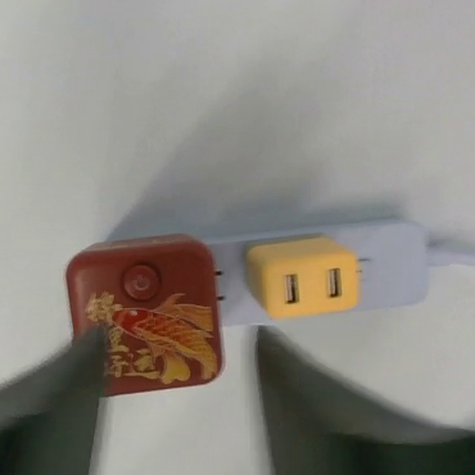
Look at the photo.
Which edge should a side-to-side scan start from, left or right, if the yellow adapter is meant to come after the pale blue power strip?
right
If a box is put right beside the red plug cube seen at (144, 312) on its right-hand side in the picture, is it horizontally closer to the yellow adapter than the red plug cube seen at (144, 312) is?
yes
If you're looking at the red plug cube seen at (144, 312) in the image and want to look at the pale blue power strip next, which way do you shift your gaze, left or right?
right
